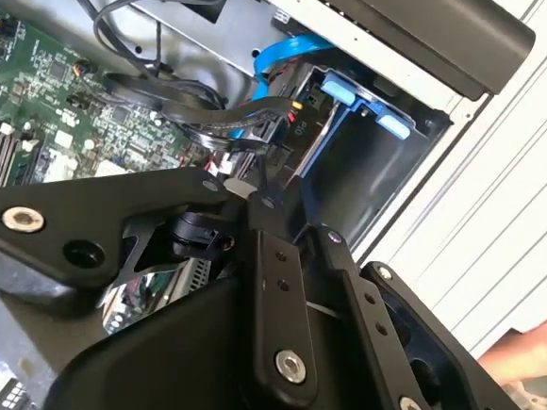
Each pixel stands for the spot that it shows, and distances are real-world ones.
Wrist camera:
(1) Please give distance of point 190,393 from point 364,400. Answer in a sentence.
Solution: That's roughly 35 millimeters.
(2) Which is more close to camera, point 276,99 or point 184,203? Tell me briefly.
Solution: Point 184,203, I think.
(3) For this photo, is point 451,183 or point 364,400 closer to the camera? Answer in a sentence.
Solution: It's point 364,400.
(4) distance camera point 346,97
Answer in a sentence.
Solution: I'd say 175 millimeters.
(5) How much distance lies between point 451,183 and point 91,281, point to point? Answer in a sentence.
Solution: That's roughly 350 millimeters.
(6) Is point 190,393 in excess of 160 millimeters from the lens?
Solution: no
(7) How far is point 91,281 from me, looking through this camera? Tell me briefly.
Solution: About 69 millimeters.
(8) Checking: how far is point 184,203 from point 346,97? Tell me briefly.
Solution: ~103 millimeters
